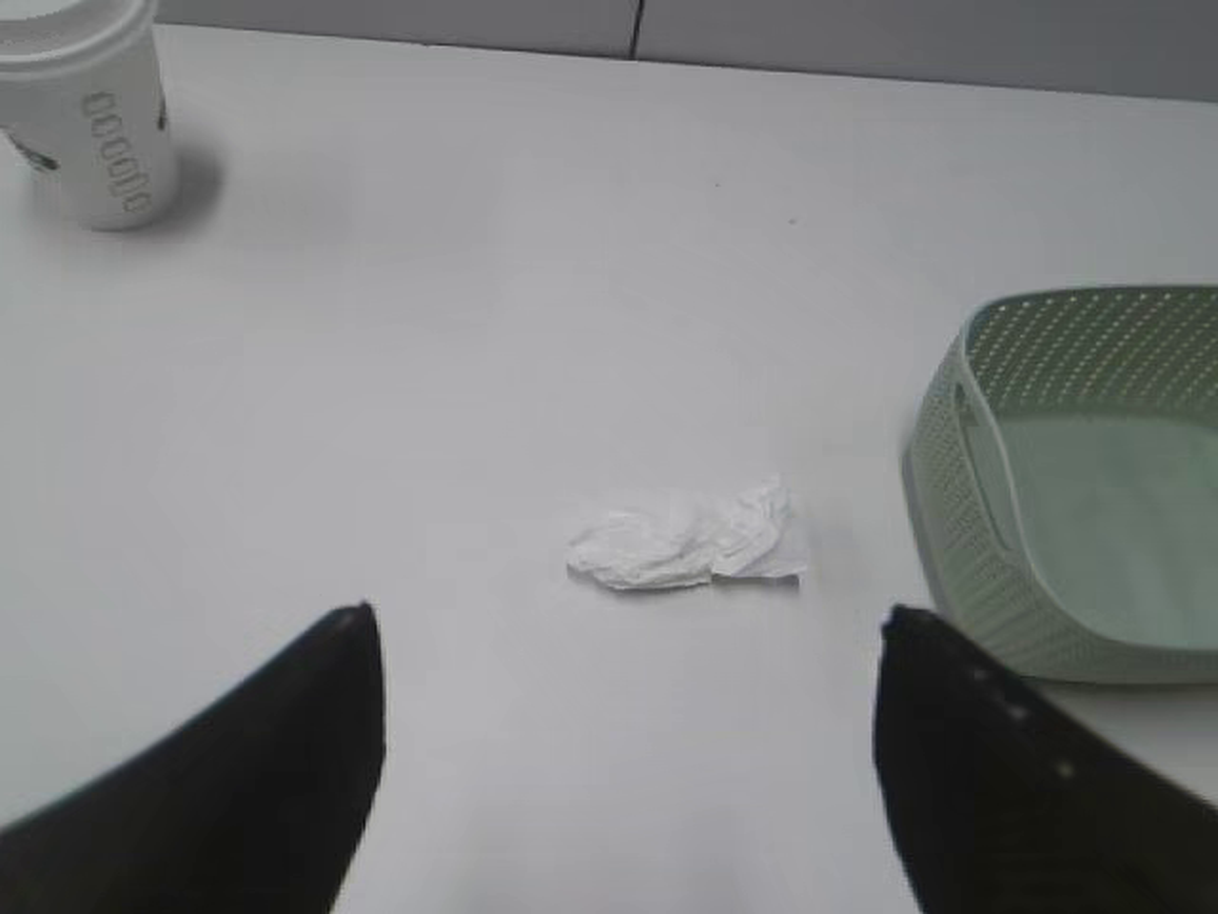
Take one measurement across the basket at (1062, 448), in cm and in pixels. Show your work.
Physical size ≈ 16.0 cm
Edge pixels: (1062, 292), (1062, 678)
Size in the image = 678 − 292 = 386 px
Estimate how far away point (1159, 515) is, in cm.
45.9
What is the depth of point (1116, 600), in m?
0.433
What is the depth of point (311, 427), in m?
0.421
